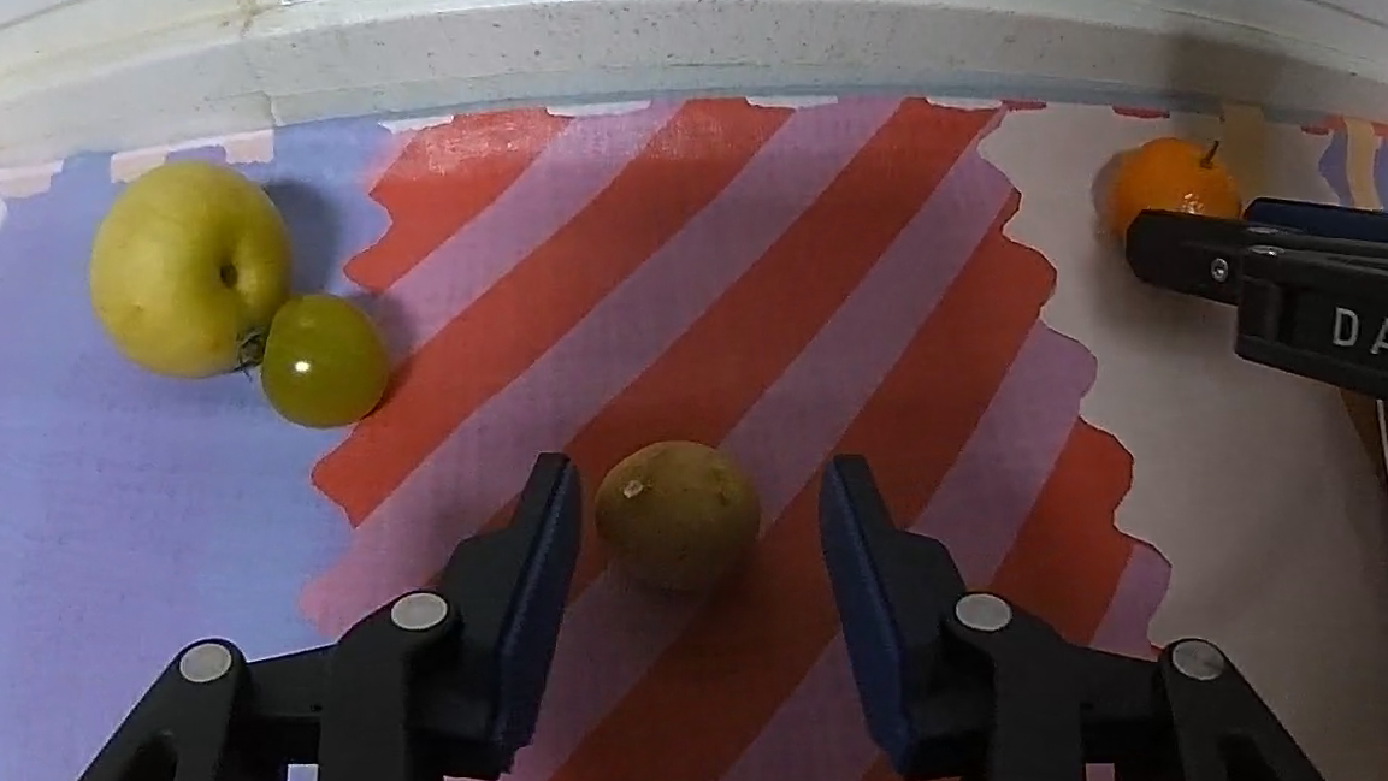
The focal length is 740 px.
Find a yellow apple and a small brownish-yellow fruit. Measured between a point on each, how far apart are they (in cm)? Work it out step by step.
Yellow apple: pixel (188, 266), depth ≈ 12.3 cm
Small brownish-yellow fruit: pixel (679, 516), depth ≈ 11.9 cm
Offset in the image plane ≈ 10.8 cm
Depth offset = 12.3 - 11.9 = 0.4 cm
Total distance = √(offset in the image plane² + depth offset²) = √(10.8² + 0.4²) = 10.8 cm
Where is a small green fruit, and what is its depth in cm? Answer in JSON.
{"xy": [324, 360], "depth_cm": 13.2}
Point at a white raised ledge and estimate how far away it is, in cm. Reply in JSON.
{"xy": [709, 35], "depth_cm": 18.4}
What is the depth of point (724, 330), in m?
0.166
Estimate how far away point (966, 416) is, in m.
0.156
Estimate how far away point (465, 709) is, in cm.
6.8
